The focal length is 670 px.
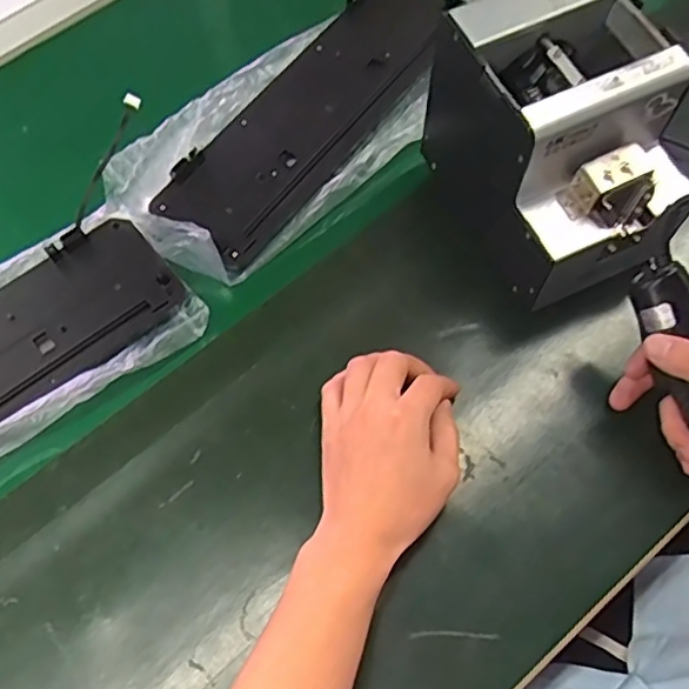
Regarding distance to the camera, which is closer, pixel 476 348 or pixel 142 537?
pixel 142 537

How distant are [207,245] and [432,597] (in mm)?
321

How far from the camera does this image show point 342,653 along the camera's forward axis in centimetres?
38.5

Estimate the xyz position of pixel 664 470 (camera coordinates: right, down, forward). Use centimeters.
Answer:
(22.7, 9.0, 47.4)

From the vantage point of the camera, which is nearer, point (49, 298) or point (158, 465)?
point (158, 465)

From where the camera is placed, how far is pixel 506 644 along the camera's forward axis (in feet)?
1.430

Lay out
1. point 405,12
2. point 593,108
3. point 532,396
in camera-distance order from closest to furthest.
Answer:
point 593,108, point 532,396, point 405,12

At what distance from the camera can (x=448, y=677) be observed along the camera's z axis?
428 millimetres

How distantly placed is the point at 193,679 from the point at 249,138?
0.454m

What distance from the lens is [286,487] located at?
485 millimetres

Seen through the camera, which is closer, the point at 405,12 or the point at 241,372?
the point at 241,372

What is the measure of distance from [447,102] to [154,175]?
25.7 cm

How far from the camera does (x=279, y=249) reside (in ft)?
1.923

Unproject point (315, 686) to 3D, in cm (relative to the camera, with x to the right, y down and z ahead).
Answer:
(-1.7, 19.8, 37.0)

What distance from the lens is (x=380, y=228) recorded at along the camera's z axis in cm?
61.9

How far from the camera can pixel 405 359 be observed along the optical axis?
48.8 cm

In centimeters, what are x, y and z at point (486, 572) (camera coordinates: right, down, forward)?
(10.0, 16.1, 46.1)

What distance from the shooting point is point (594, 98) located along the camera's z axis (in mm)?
465

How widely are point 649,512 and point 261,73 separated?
1.687 feet

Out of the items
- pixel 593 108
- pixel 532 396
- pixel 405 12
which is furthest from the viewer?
pixel 405 12

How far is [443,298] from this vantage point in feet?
1.976

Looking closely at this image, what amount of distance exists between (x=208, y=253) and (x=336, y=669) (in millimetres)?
334

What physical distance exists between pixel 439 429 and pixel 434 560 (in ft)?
0.307
